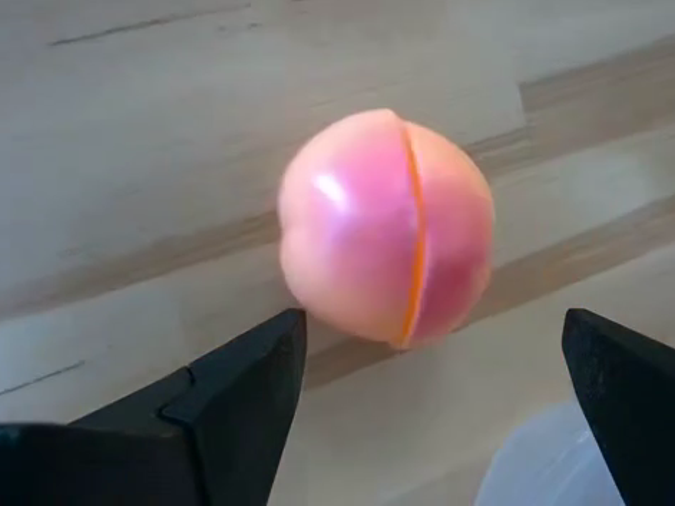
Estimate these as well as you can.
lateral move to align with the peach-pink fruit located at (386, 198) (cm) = left 1.4
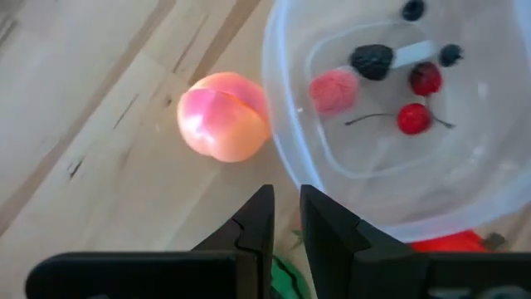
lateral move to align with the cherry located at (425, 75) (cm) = right 9.6
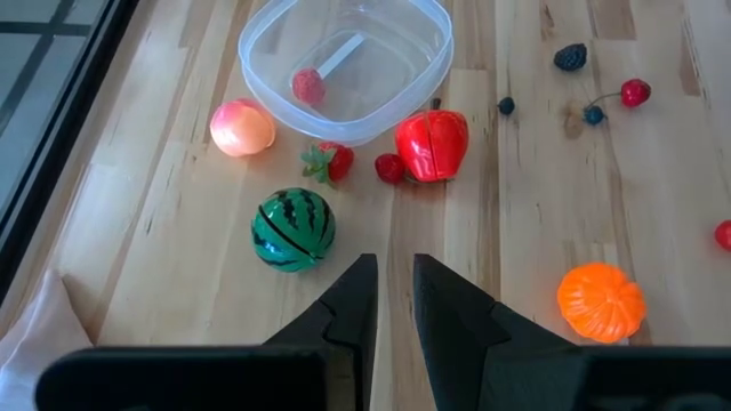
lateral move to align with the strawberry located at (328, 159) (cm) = left 4.4
